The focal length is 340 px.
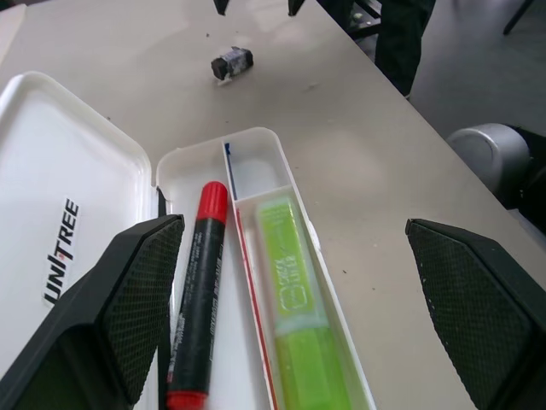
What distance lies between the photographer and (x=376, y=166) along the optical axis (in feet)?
0.743

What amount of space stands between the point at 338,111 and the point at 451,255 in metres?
0.209

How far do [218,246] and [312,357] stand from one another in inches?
3.12

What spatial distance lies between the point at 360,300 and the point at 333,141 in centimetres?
12.2

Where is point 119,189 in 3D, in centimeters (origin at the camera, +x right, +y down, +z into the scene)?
(-9.1, -1.0, 19.9)

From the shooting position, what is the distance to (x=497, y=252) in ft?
0.234

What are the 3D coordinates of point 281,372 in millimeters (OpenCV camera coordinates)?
(4, 75, 152)

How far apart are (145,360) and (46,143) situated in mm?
139

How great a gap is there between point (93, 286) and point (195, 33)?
0.405m

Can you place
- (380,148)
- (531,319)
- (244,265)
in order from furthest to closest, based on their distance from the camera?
(380,148), (244,265), (531,319)

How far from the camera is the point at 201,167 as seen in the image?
0.247 metres

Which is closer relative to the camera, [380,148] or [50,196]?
[50,196]

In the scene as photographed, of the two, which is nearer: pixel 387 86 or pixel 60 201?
pixel 60 201

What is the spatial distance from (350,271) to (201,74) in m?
0.253

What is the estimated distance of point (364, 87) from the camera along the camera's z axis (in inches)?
11.20

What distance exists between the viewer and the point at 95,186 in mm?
182

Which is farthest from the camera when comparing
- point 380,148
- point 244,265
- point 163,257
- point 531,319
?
point 380,148

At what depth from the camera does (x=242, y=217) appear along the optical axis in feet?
0.699

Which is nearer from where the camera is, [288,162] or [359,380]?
[359,380]

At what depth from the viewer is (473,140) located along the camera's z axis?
1.170 feet

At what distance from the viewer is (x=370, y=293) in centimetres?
17.3

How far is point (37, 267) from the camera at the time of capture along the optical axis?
0.443ft

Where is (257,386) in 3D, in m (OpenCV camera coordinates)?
(-0.007, 0.084, 0.156)
